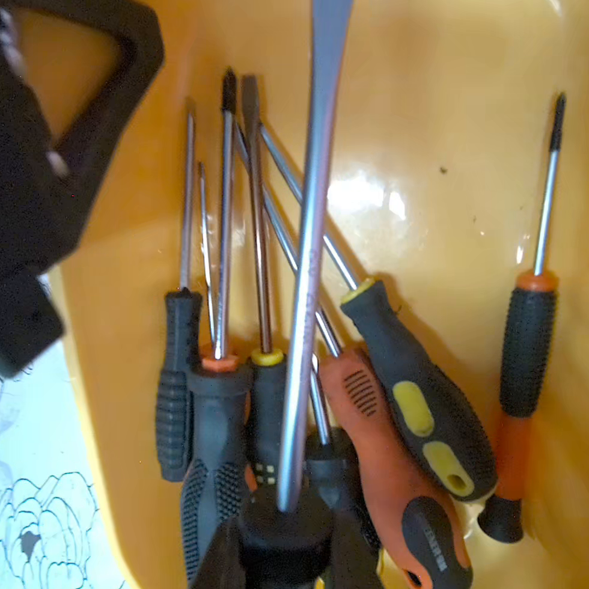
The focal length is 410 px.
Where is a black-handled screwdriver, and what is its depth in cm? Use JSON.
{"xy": [182, 301], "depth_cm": 15.8}
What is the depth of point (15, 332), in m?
0.076
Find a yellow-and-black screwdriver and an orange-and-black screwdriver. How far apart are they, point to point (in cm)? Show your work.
Yellow-and-black screwdriver: at (439, 424), depth ~ 14.0 cm
Orange-and-black screwdriver: at (531, 316), depth ~ 13.4 cm
Difference in the image plane ~ 4.5 cm
Depth difference = 14.0 - 13.4 = 0.6 cm
Straight-line distance = sqrt(difference in the image plane**2 + depth difference**2) = sqrt(4.5**2 + 0.6**2) = 4.5 cm
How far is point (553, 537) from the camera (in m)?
0.130
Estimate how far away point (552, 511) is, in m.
0.131
